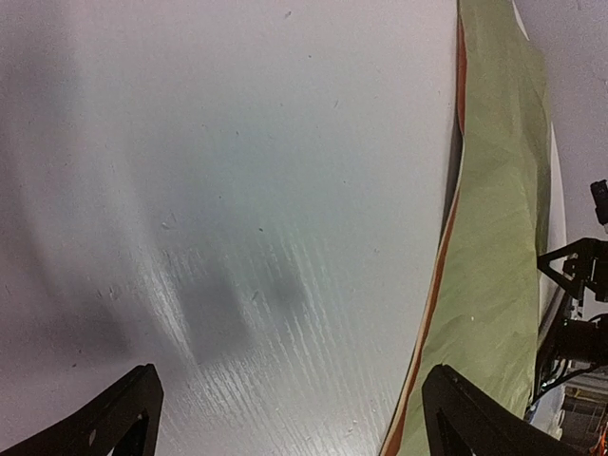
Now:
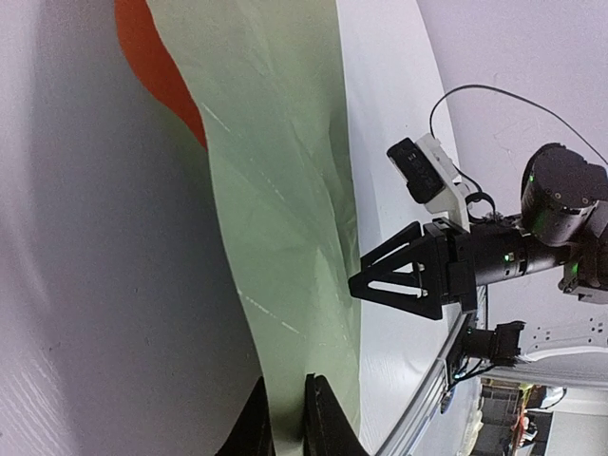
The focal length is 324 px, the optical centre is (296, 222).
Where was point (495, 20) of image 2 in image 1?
out of view
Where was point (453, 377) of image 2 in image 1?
[541, 385]
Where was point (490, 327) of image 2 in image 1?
[585, 321]
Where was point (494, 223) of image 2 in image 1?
moved
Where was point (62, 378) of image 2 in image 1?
out of view
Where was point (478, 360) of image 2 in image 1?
[573, 363]
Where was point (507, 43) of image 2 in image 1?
out of view
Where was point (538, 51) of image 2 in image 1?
out of view
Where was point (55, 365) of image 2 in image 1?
out of view
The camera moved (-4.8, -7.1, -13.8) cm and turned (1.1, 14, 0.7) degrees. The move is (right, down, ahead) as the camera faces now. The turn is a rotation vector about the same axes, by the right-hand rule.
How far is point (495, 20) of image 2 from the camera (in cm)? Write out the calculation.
In image 1: out of view, so can't triangulate
Depth ≈ 47.9 cm
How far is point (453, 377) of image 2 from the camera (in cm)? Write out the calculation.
In image 1: (541, 385)
Lens distortion: too large to triangulate
Depth ≈ 53.5 cm
